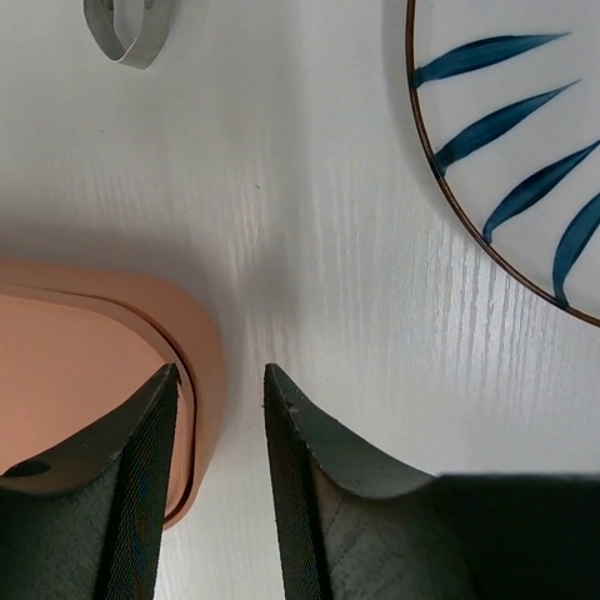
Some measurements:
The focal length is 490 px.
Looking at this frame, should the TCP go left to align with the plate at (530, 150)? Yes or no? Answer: no
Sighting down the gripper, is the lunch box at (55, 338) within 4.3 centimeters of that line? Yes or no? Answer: no
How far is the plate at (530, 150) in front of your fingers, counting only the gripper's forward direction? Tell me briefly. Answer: Roughly 5.6 centimeters.
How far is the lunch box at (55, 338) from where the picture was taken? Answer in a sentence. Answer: It's 16.8 centimeters away.
